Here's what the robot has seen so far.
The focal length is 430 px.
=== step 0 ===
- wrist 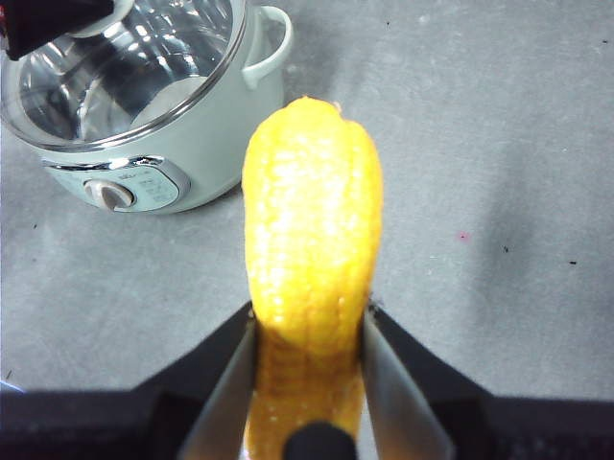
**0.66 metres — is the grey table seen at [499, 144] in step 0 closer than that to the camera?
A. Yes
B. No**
A

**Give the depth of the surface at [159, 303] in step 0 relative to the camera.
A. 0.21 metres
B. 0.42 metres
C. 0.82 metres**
B

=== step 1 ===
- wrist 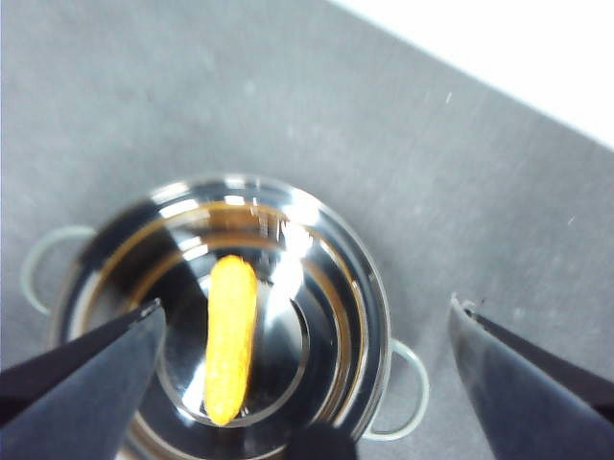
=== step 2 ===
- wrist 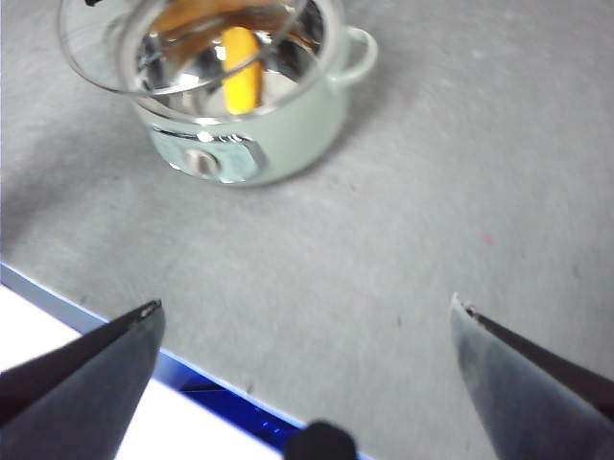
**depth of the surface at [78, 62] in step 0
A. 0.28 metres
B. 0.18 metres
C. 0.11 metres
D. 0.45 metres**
D

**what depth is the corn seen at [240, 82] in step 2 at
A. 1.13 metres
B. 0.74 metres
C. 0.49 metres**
C

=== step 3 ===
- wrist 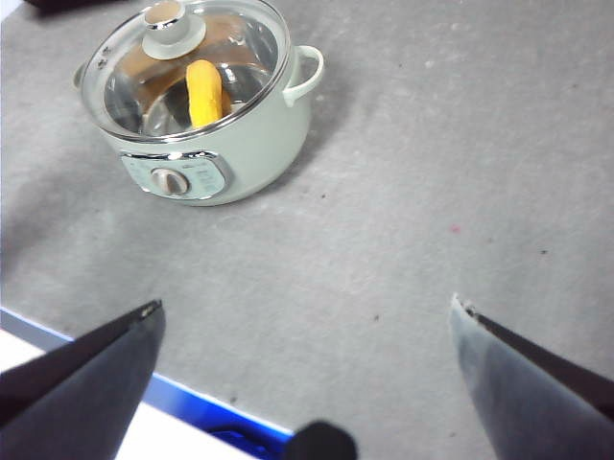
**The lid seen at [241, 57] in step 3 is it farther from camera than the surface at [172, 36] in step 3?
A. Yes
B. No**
A

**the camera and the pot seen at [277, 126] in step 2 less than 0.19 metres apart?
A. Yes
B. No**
B

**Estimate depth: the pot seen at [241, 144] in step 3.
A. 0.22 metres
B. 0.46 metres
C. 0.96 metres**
B

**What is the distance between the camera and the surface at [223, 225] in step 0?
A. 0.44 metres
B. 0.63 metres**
A

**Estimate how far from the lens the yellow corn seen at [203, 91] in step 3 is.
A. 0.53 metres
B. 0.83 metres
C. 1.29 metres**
A

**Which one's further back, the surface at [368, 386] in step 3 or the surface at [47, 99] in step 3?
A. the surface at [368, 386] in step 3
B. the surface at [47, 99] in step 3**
B

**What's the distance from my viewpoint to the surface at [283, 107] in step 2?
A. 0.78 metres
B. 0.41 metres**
B

